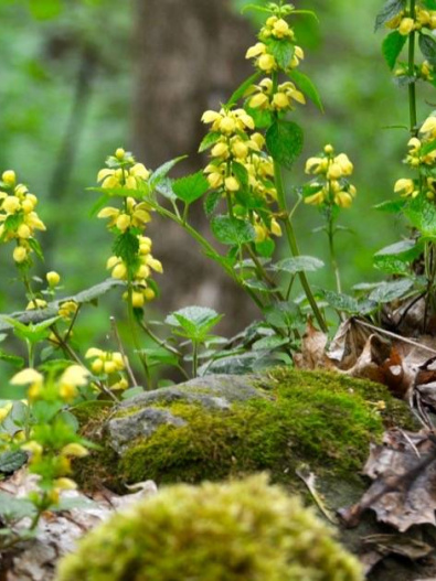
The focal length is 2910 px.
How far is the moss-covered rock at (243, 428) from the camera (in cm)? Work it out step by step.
Edges: (86, 433), (409, 412)
True size ≈ 16.8 cm
Size in pixels = √((409 - 86)² + (433 - 412)²) = 324 px
Depth = focal length · true size / size in pixels = 2910 · 16.8 / 324 = 150.9 cm
